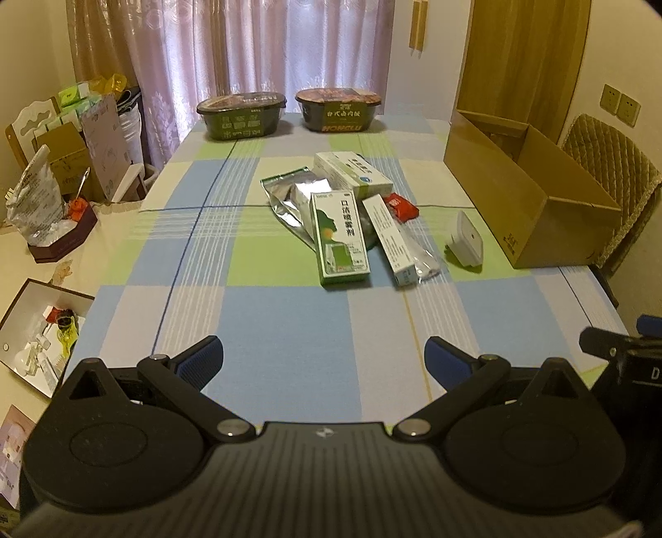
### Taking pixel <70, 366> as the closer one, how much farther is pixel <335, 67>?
112.1 cm

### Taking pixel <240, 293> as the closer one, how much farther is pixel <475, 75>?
36.1 cm

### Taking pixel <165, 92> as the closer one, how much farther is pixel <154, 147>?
22.7 cm

